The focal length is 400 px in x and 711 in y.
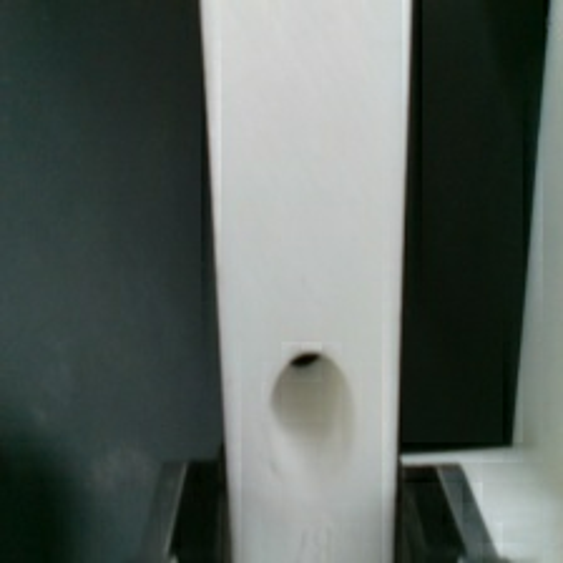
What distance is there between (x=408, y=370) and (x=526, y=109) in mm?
70

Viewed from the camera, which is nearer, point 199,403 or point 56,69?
point 56,69

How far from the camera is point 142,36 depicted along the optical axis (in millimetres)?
115

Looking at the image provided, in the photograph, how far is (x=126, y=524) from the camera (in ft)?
0.489

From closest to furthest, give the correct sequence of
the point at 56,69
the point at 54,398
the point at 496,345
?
the point at 56,69
the point at 54,398
the point at 496,345

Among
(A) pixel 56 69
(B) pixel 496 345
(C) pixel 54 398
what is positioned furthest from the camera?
(B) pixel 496 345

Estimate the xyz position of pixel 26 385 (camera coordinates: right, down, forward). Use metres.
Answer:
(-0.084, 0.020, 0.130)

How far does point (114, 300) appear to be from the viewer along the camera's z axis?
5.11 inches

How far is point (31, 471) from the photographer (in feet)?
0.447

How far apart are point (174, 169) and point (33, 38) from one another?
42 mm

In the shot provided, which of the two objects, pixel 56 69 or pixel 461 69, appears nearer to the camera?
pixel 56 69

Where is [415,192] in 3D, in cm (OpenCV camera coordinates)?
(4.8, -1.7, 14.5)

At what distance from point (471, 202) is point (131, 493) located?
5.54 inches

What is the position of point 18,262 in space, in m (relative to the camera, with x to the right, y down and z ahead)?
(-0.081, -0.002, 0.121)

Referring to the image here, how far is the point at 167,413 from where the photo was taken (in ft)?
0.468

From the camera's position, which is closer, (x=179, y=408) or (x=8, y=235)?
(x=8, y=235)

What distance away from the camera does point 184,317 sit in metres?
0.136

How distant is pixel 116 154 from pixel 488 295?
5.52 inches

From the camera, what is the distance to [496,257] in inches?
6.15

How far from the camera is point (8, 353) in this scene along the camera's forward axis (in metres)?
0.126

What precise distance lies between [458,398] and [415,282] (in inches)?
1.53

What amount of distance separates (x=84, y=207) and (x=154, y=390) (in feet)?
0.138

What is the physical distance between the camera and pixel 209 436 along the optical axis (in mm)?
149
